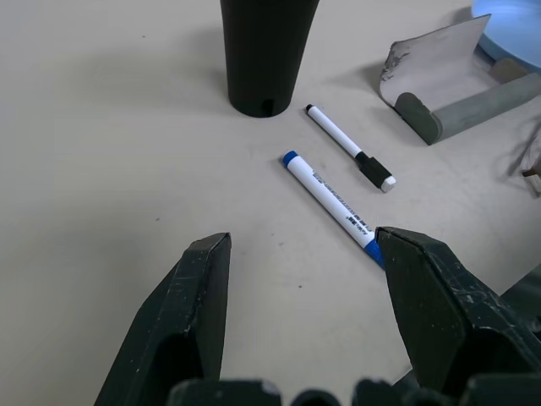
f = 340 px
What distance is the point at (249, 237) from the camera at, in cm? 21.8 cm.
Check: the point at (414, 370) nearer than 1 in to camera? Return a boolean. false
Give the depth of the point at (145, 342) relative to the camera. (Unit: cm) Depth: 6.0 cm.
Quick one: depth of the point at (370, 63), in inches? Depth: 13.1 in.
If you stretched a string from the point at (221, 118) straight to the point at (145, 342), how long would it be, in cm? The distance is about 23.2 cm.
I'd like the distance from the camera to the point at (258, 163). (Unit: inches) Maybe 9.9 in.
